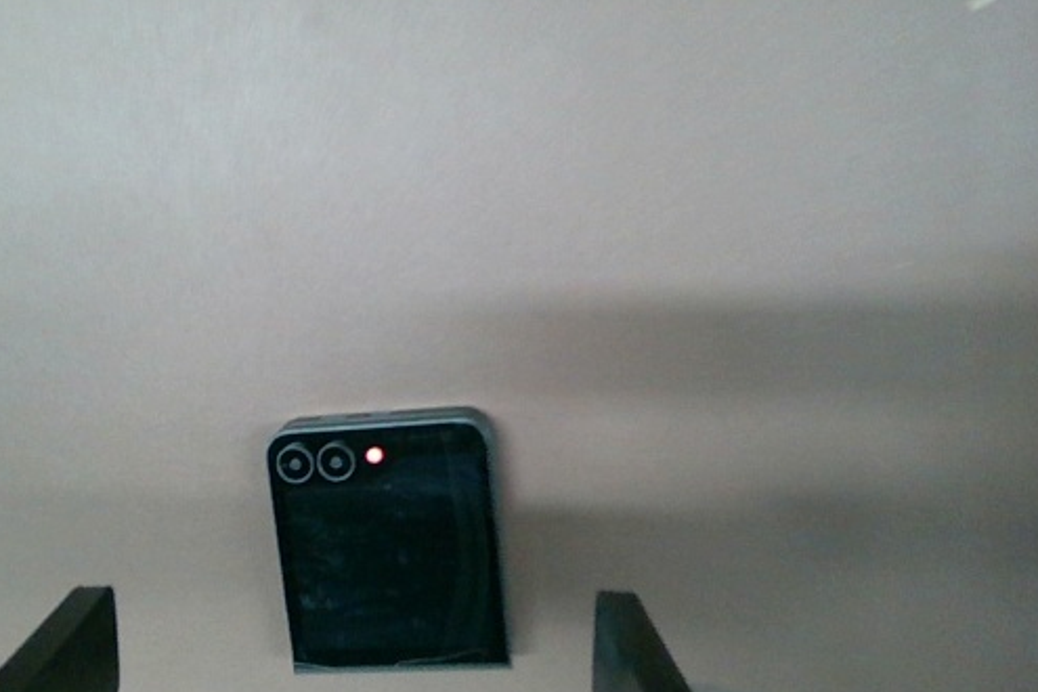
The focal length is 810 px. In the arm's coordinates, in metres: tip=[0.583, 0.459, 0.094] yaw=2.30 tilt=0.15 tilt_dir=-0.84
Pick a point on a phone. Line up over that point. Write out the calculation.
Phone: at (380, 495)
Spot straight below the gripper: (420, 477)
Gap right in the image ~ -0.012 m
Gap up in the image ~ -0.006 m
Image right, in the arm's axes = (cos(yaw), sin(yaw)) = (cos(2.30), sin(2.30)) = (-0.666, 0.746)
Image up, in the arm's axes = (-sin(yaw), cos(yaw)) = (-0.746, -0.666)
Move = gap right * image right + gap up * image up = -0.012 * (-0.666, 0.746) + (-0.006) * (-0.746, -0.666) = (0.012, -0.005) m
Target = tip + move = (0.583, 0.459) + (0.012, -0.005) = (0.595, 0.454) m
Length of the move = sqrt(0.012**2 + (-0.005)**2) = 0.013 m
Lined up already (within 0.02 m)? 0.013 < 0.02, so yes
